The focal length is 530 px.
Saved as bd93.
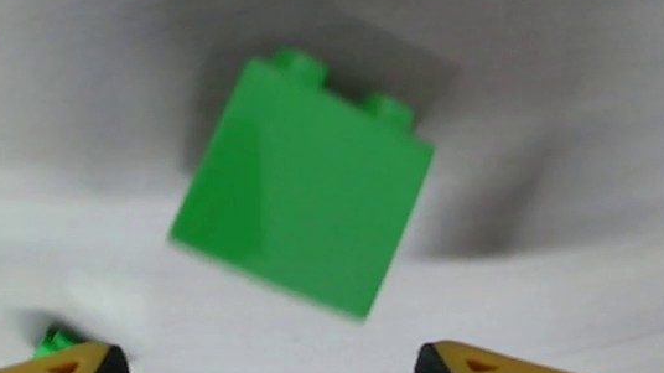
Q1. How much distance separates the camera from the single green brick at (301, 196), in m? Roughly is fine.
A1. 0.07

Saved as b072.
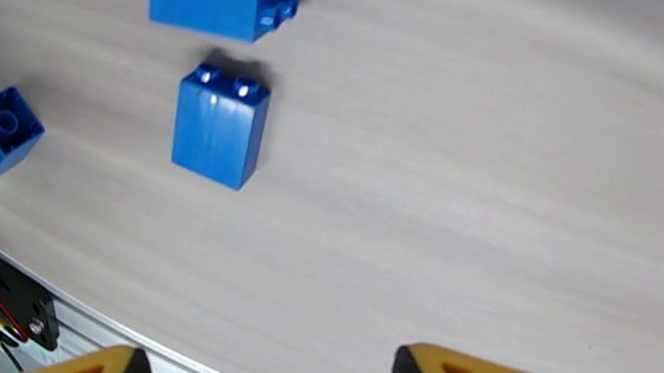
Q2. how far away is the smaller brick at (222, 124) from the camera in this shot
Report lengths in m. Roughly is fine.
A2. 0.19

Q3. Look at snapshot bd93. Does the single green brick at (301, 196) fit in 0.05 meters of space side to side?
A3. Yes.

